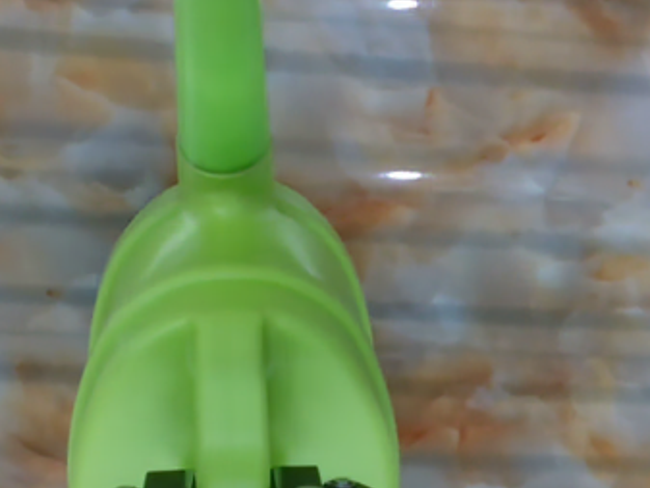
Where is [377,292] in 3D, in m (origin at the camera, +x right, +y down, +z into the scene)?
(0.026, 0.025, 0.447)

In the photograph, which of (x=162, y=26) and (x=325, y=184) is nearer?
(x=162, y=26)

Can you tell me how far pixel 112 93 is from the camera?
0.403 metres

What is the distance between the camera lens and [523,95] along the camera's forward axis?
1.441 ft

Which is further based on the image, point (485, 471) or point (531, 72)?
point (485, 471)

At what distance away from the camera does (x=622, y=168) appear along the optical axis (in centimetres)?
45.6

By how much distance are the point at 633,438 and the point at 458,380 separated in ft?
0.346

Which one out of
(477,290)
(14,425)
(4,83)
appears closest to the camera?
(4,83)

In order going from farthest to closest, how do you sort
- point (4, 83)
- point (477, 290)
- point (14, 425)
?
point (477, 290) > point (14, 425) > point (4, 83)

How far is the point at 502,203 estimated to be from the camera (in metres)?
0.449

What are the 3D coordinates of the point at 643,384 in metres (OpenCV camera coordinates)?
(0.169, 0.075, 0.484)

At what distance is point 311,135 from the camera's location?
0.424 metres

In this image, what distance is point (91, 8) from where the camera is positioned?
39.4 cm

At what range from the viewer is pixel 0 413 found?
1.389 feet

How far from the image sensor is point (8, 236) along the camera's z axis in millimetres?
407

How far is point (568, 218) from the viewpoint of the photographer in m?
0.457

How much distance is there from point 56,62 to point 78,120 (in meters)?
0.028

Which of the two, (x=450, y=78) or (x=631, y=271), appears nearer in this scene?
(x=450, y=78)

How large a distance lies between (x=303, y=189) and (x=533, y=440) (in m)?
0.186

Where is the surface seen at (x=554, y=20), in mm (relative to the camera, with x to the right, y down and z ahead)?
(109, -107, 434)

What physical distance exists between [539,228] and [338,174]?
10.7cm

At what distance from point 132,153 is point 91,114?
0.085 feet

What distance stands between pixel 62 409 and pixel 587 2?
32.4 cm
